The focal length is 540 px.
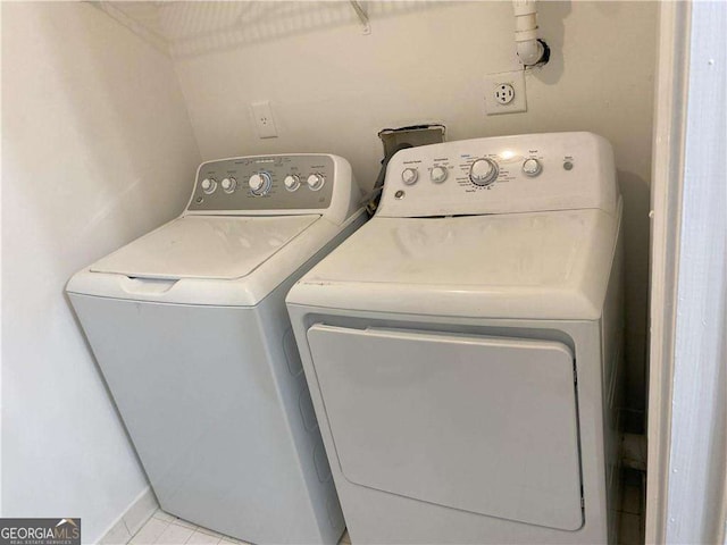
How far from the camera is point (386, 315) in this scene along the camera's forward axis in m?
0.99

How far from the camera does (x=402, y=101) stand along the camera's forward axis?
59.7 inches

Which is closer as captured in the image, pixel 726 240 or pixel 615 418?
pixel 726 240

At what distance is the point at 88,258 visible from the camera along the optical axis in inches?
58.5

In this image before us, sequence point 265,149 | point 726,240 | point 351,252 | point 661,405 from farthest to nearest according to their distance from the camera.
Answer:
point 265,149 > point 351,252 > point 661,405 > point 726,240

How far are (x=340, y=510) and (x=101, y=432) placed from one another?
28.2 inches

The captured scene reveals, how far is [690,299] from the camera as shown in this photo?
550 mm

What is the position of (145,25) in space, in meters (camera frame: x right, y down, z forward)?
(-0.68, -0.77, 1.69)

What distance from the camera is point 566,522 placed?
1.01 m

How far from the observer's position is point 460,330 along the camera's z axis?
96cm

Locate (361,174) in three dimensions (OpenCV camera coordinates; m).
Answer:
(-0.01, -0.30, 1.68)

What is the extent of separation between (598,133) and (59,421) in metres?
1.58

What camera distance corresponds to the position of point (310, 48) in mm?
1572

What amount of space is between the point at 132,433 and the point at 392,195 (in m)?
1.01

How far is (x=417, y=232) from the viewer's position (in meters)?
1.24

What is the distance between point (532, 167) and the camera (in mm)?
1235

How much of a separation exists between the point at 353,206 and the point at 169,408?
0.72 metres

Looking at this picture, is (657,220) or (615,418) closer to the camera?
(657,220)

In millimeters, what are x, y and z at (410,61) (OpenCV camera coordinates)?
(127, -569, 1465)

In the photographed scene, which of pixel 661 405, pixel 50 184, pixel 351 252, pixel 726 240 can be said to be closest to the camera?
pixel 726 240

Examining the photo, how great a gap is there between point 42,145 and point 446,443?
1208mm

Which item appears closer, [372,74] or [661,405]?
[661,405]

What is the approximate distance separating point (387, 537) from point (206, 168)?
117cm
